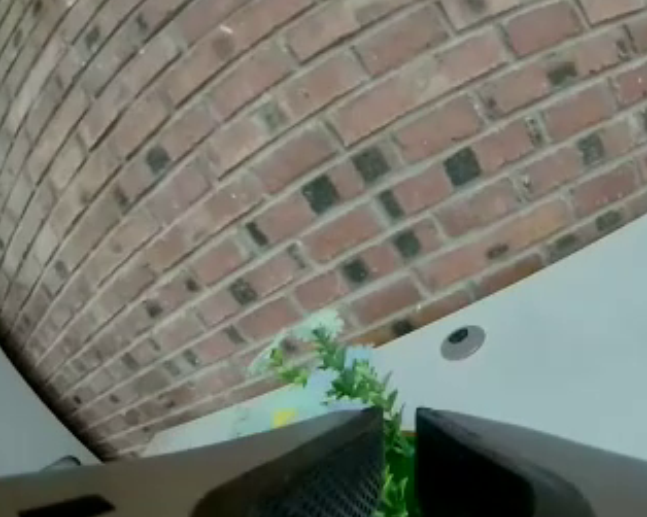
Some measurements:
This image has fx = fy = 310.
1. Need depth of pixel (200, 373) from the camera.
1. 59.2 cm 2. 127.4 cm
1. 59.2 cm
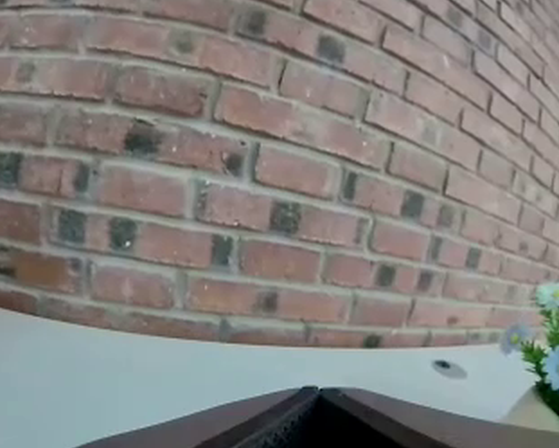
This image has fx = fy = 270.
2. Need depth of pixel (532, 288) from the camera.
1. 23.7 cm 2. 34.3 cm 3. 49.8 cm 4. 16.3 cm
3. 49.8 cm
